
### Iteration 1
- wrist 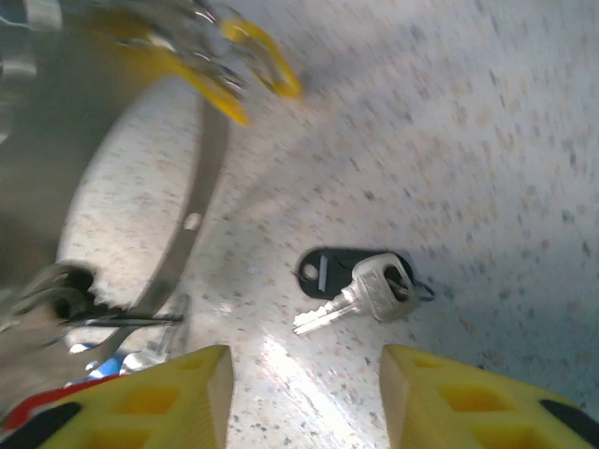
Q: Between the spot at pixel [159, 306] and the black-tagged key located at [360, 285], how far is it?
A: about 10.4 centimetres
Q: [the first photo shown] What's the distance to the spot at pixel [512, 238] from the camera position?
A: about 13.2 centimetres
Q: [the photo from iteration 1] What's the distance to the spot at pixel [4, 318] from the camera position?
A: about 10.8 centimetres

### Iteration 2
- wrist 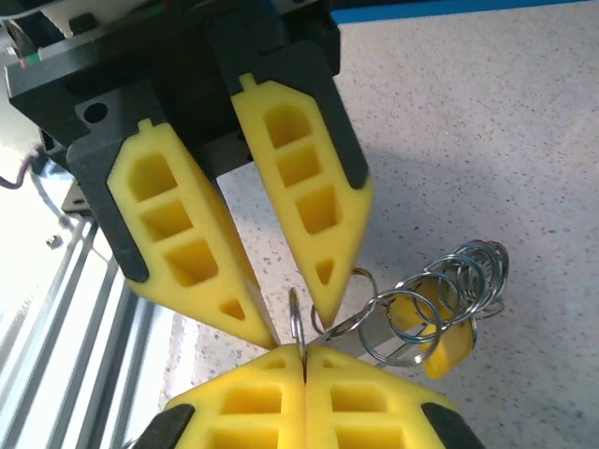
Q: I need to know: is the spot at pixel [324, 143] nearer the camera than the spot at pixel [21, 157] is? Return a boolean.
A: true
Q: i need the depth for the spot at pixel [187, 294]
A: about 8.8 centimetres
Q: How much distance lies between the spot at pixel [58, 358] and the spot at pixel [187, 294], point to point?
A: about 23.4 centimetres
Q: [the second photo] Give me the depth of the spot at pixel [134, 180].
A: about 9.1 centimetres

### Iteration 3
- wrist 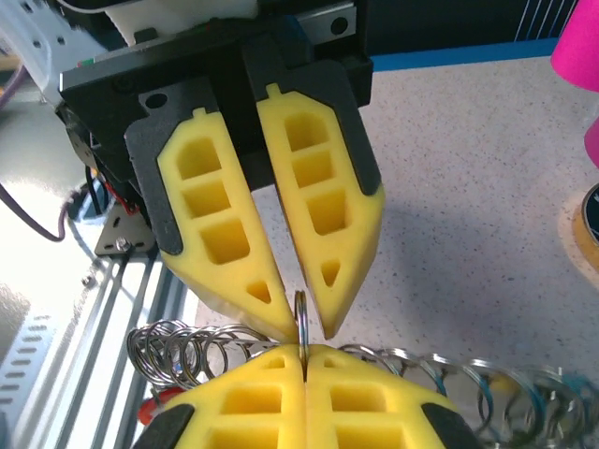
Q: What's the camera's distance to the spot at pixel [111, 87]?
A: about 10.4 centimetres
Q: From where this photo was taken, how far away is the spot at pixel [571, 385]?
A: about 26.9 centimetres

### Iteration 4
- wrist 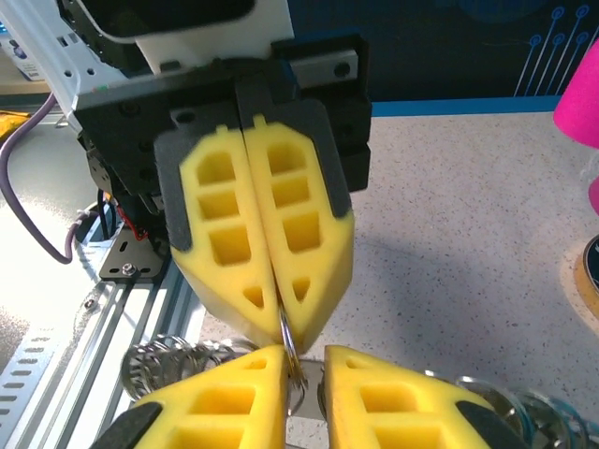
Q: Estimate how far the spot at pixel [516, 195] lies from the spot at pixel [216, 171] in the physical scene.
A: about 46.4 centimetres
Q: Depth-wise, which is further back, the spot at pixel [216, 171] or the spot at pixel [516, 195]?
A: the spot at pixel [516, 195]
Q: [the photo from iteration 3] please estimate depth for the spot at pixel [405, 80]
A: about 56.6 centimetres
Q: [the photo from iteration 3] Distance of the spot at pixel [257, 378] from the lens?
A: about 7.3 centimetres

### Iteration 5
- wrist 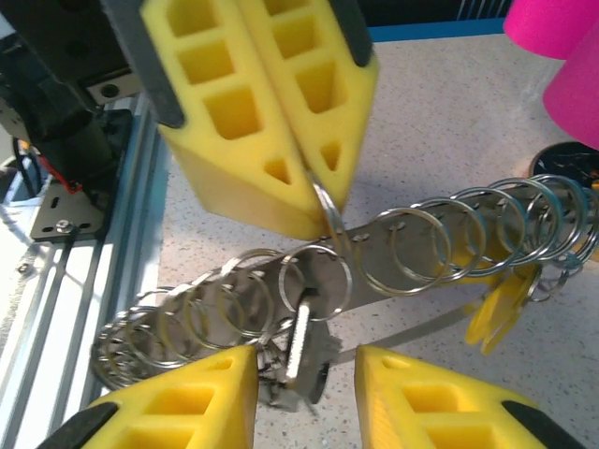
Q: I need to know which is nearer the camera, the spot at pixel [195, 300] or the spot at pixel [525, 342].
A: the spot at pixel [195, 300]
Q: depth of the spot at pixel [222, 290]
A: about 9.9 centimetres
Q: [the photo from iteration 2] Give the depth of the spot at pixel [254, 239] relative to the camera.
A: about 30.6 centimetres
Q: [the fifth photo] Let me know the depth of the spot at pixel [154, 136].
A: about 44.8 centimetres
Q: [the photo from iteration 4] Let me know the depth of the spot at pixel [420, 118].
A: about 60.5 centimetres
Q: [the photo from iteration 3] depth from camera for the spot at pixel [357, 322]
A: about 32.5 centimetres
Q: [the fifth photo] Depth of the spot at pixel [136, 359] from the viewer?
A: about 11.1 centimetres
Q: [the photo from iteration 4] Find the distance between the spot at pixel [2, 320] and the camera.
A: about 37.0 centimetres
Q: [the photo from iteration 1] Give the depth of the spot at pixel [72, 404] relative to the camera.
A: about 6.5 centimetres
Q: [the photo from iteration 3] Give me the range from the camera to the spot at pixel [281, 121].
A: about 9.8 centimetres
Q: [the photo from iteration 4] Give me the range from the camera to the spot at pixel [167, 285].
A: about 39.1 centimetres
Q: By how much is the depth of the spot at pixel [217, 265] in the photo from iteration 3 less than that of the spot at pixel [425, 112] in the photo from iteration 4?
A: 54.3 centimetres
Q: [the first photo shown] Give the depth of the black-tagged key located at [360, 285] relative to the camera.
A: about 14.9 centimetres
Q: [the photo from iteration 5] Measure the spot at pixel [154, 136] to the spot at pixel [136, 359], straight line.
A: about 39.1 centimetres
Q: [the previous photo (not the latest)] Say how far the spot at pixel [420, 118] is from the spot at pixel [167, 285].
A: about 46.9 centimetres
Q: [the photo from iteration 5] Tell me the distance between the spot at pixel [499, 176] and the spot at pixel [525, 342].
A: about 19.2 centimetres
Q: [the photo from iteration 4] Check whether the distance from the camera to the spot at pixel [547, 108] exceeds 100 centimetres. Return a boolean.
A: false
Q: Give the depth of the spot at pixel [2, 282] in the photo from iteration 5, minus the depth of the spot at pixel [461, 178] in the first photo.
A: 18.4 centimetres
